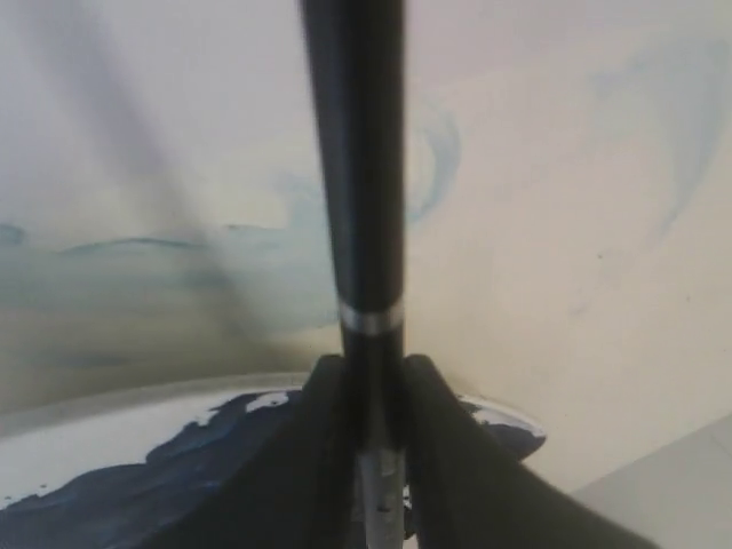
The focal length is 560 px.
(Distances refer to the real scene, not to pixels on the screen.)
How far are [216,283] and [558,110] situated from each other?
0.323 feet

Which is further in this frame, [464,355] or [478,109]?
[464,355]

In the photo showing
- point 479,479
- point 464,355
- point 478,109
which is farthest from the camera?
point 464,355

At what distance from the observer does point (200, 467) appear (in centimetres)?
19.5

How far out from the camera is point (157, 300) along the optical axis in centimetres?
14.0

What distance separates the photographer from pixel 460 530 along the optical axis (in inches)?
2.41

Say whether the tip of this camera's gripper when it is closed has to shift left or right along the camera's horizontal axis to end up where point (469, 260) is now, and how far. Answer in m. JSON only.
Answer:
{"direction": "right", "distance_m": 0.032}

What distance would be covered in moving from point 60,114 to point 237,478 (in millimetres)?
69

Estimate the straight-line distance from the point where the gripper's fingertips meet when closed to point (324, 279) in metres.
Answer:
0.048

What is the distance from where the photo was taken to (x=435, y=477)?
7.6cm

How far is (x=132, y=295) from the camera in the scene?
13.6 centimetres

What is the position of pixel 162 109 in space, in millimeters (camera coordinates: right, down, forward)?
(-38, -26, 106)

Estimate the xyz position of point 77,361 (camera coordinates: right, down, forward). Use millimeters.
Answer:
(-73, 28, 145)

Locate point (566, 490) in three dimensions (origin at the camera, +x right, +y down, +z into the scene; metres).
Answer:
(0.167, 0.198, 0.469)

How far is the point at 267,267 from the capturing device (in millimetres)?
147

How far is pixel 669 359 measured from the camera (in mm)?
328

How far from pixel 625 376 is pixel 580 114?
21.8 cm

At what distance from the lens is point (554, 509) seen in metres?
0.065

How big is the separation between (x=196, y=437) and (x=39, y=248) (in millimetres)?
88

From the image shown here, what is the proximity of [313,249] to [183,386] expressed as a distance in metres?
0.046

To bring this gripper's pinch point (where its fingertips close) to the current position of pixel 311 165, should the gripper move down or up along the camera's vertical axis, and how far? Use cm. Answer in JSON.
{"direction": "up", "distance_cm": 5.3}

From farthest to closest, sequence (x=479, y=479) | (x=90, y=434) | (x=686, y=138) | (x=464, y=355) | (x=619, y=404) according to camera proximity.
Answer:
1. (x=619, y=404)
2. (x=464, y=355)
3. (x=686, y=138)
4. (x=90, y=434)
5. (x=479, y=479)

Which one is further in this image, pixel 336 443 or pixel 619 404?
pixel 619 404

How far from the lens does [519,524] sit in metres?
0.062

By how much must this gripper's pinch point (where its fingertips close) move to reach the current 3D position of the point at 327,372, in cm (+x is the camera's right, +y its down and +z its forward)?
(-0.9, -1.0, -1.0)

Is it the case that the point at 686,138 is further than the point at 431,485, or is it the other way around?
the point at 686,138

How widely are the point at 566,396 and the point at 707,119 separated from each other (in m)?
0.177
